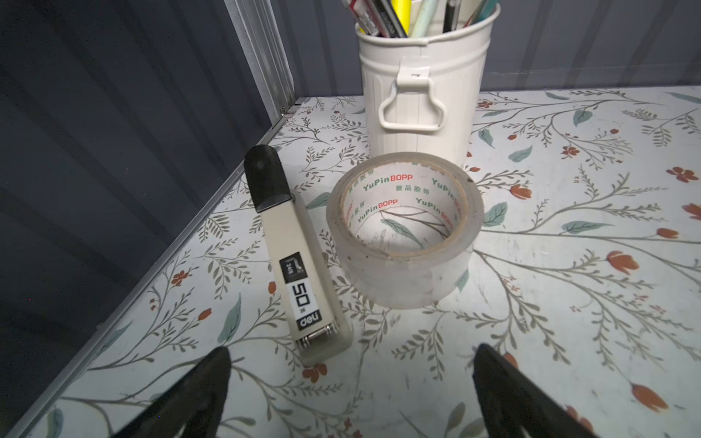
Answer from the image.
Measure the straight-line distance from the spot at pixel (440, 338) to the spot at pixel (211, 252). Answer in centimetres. The straight-line distance between the spot at pixel (440, 338) and the spot at pixel (211, 252) is 19.3 cm.
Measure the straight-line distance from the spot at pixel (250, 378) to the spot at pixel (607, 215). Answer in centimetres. The straight-line distance between the spot at pixel (250, 378) and the spot at pixel (607, 215) is 26.6 cm.
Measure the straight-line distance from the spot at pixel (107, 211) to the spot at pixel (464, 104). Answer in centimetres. The straight-line distance between the spot at pixel (107, 211) and the spot at pixel (464, 104) is 33.6 cm.
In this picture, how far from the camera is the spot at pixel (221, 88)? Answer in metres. From the lens, the spot at pixel (221, 88) is about 0.347 m away.
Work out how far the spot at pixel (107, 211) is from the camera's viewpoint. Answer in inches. The spot at pixel (107, 211) has a depth from the camera of 9.6 in.
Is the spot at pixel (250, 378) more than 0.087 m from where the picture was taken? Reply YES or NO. YES
